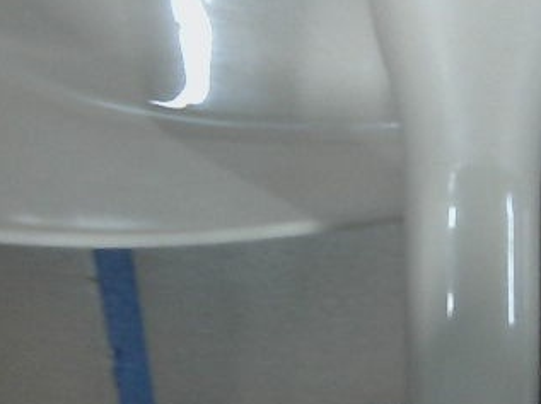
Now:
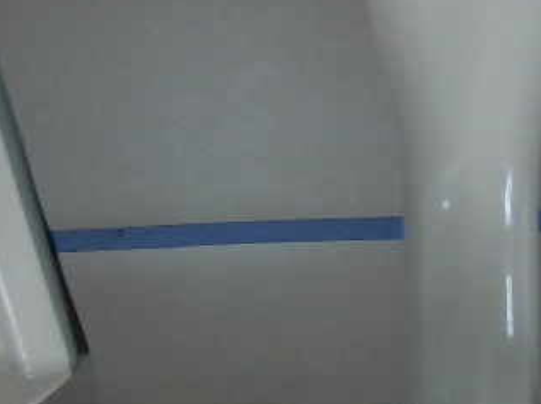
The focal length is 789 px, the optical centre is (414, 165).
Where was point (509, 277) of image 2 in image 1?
moved
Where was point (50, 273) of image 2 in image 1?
hidden
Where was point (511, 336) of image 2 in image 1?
moved
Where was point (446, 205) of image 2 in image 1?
moved
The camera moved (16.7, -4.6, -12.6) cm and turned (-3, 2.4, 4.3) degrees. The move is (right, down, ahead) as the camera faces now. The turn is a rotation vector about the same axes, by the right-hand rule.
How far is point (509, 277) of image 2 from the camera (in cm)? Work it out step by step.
In image 1: it moved, so can't triangulate
Estimated depth ≈ 13.4 cm
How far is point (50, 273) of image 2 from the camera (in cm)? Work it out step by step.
In image 1: hidden, so can't triangulate
Estimated depth ≈ 31.8 cm
